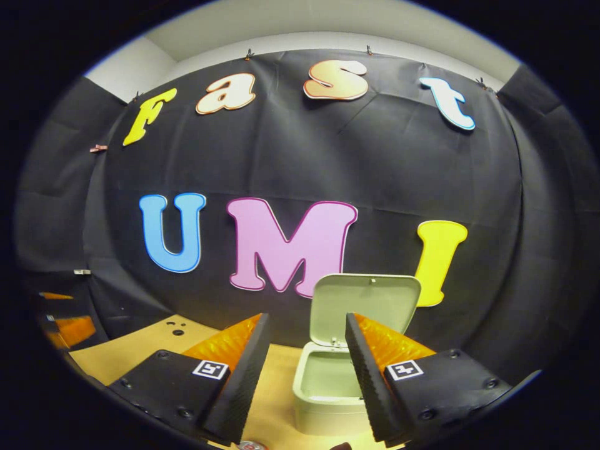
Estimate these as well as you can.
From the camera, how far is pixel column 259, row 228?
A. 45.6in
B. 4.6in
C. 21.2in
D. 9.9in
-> C.
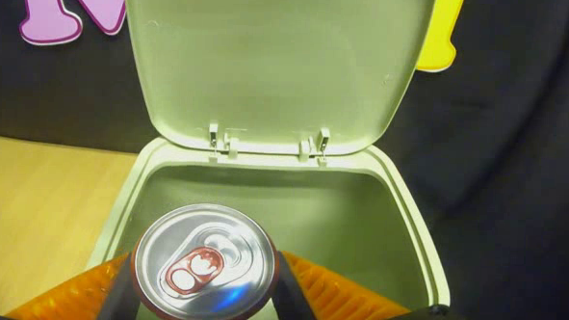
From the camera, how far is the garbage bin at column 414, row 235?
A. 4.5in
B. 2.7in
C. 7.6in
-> C.
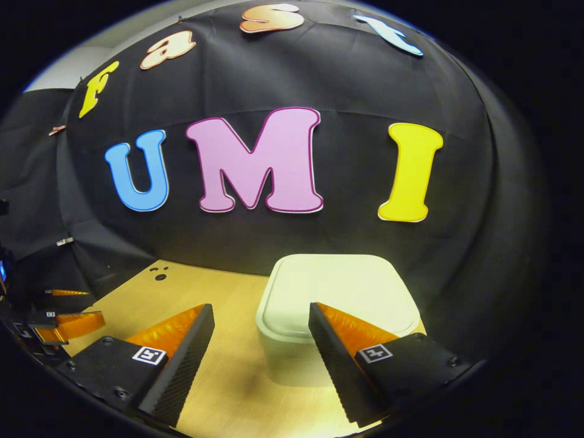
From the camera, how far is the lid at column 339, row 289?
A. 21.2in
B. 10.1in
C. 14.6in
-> B.
